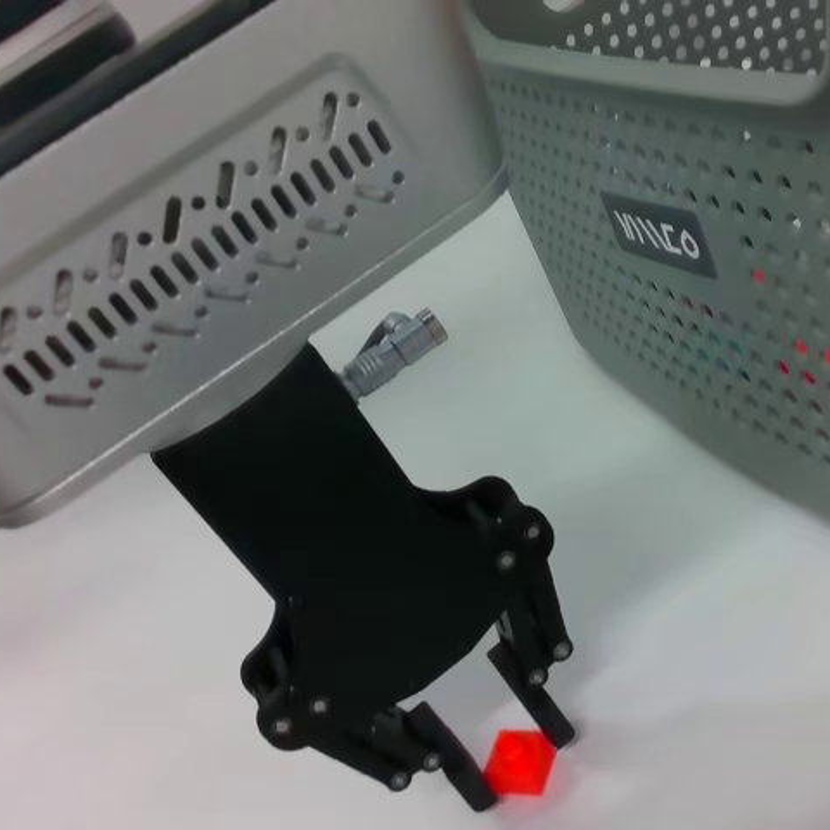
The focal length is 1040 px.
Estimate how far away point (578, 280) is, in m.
0.406
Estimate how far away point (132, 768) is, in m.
0.378
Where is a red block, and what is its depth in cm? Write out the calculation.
Location: (521, 761)
Edges: (488, 763), (554, 763)
Size in pixels = 554 - 488 = 66 px
Real size: about 1.9 cm
Distance = focal length * real size / size in pixels = 1040 * 1.9 / 66 = 29.9 cm
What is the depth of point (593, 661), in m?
0.332
